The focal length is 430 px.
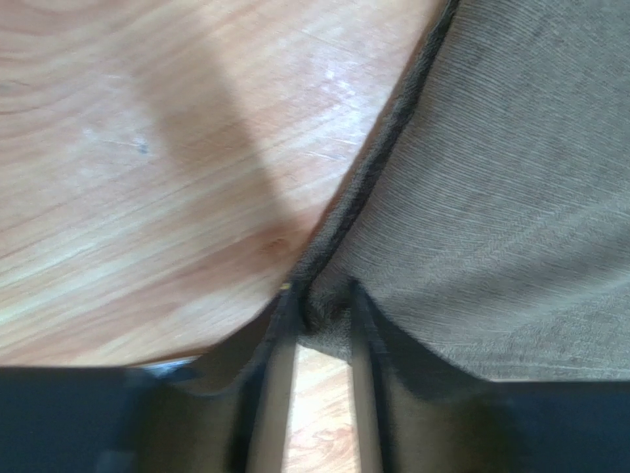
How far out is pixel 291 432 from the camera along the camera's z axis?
7.38 inches

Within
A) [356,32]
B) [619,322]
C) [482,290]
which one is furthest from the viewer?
[619,322]

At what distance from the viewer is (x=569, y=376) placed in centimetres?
20.6

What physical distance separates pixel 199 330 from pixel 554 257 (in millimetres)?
141

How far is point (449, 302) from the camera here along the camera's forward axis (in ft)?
0.55

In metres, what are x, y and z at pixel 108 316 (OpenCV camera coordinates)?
(-0.068, 0.027, 0.142)

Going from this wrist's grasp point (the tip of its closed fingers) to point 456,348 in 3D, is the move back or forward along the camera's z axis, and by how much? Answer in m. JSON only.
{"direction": "forward", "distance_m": 0.031}

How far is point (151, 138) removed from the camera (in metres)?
0.12

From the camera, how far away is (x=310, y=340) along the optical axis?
0.538ft

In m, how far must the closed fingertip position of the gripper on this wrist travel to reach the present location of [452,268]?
0.05

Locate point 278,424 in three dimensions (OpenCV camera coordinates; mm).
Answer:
(-9, 46, 104)

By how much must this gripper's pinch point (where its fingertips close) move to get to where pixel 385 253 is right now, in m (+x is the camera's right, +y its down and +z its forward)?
(0.022, -0.014, 0.003)

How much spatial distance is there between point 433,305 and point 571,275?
6.3 cm

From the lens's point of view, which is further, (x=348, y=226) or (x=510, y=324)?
(x=510, y=324)

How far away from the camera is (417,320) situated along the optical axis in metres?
0.17

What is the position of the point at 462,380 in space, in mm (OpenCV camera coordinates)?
(25, 24, 70)

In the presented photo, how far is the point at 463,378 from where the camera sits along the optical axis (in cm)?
7.2

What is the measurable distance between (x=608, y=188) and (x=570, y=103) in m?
0.04

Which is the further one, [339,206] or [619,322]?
[619,322]

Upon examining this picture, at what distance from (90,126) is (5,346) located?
7.9 centimetres

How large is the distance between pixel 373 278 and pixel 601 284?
0.11 m

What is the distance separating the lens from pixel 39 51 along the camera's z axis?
107 mm

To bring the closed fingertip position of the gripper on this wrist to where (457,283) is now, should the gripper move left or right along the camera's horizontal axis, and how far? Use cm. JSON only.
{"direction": "right", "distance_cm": 5.2}

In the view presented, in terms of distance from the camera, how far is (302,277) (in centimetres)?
15.3

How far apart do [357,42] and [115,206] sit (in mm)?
86

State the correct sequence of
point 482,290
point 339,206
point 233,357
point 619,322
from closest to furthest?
point 233,357
point 339,206
point 482,290
point 619,322

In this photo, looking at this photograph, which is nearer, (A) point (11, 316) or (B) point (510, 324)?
(A) point (11, 316)
